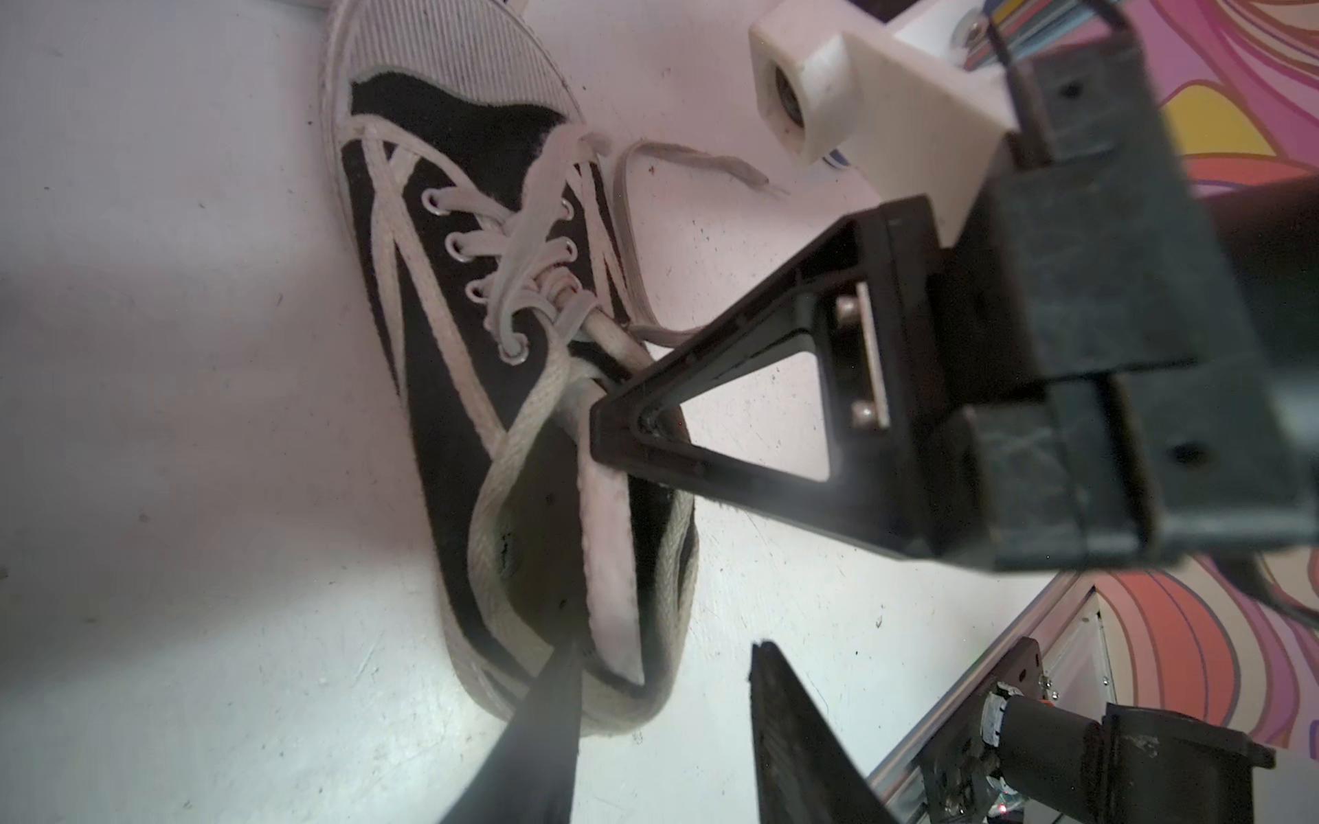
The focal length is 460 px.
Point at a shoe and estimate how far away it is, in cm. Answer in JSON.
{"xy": [460, 144], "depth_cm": 14.7}
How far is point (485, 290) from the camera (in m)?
0.129
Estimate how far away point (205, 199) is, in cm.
13.8
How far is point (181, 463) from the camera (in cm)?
13.0
